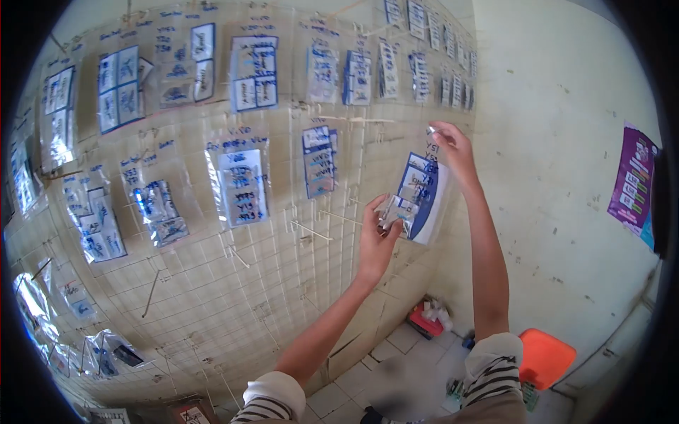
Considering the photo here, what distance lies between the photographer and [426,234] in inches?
13.87

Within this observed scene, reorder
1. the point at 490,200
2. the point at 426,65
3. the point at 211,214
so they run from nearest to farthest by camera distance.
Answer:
the point at 211,214 → the point at 426,65 → the point at 490,200

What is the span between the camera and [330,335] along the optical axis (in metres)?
0.29

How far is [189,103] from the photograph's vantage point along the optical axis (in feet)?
0.88

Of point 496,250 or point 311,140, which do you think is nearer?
point 496,250

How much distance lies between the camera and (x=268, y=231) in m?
0.49

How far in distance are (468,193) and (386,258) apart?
16.4 cm

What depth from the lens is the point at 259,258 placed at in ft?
1.69

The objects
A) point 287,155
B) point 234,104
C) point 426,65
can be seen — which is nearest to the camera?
point 234,104

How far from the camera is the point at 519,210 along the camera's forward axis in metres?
1.10

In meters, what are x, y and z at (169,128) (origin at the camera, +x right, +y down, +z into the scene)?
(-0.287, -0.130, 0.273)

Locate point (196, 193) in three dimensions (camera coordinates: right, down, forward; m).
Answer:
(-0.259, -0.020, 0.339)

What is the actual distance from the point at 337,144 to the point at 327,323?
1.264 ft

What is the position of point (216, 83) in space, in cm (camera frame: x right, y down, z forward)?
(-20.9, -20.9, 29.0)

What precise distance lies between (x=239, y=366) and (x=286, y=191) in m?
0.69

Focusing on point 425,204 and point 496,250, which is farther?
point 425,204

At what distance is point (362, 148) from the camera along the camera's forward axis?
0.60m

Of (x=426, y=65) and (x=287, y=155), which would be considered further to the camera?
(x=426, y=65)

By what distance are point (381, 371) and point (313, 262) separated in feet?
4.62

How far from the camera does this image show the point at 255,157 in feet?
1.23

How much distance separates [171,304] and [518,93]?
6.000 feet

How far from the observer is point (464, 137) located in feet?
1.01

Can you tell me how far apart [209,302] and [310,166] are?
0.43 m
